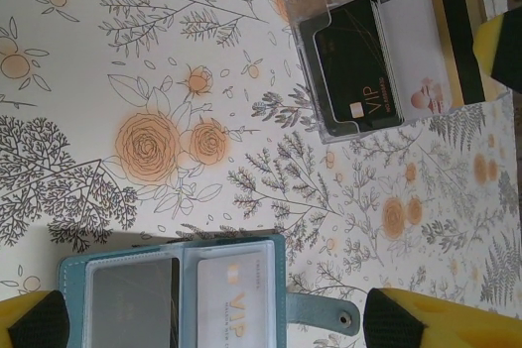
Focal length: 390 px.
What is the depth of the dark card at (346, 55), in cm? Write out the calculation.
Real span: about 9.0 cm
Edge pixels: (337, 8), (362, 131)
Span in the image = sqrt((362 - 337)^2 + (131 - 8)^2) = 126 px
Depth = focal length * real span / span in the image = 390 * 9.0 / 126 = 27.9 cm
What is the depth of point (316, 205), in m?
0.300
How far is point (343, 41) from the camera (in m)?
0.278
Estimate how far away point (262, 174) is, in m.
0.269
